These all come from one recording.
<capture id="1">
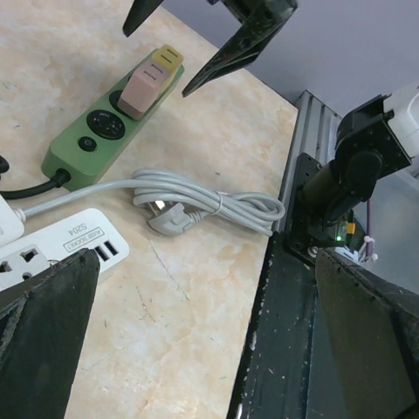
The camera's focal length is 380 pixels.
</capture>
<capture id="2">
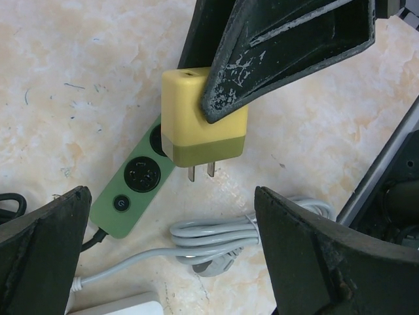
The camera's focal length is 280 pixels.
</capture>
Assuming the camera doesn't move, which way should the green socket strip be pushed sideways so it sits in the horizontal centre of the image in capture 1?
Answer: Right.
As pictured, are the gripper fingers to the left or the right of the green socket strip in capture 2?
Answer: Right.
